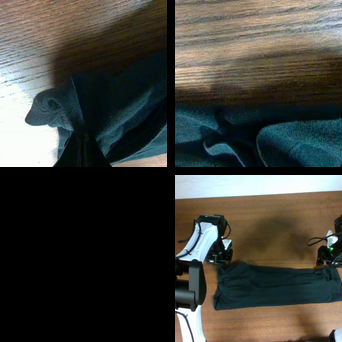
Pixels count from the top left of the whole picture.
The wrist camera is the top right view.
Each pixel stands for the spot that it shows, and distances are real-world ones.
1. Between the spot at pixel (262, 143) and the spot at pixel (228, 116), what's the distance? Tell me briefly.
I get 0.023 meters.
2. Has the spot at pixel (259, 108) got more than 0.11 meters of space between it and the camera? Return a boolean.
True
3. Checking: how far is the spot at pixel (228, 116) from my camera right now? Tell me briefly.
It's about 0.150 meters away.
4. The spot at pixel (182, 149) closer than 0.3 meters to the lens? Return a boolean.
True
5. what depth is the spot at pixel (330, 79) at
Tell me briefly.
I'd say 0.143 meters.
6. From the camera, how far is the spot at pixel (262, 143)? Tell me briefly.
Maybe 0.138 meters.
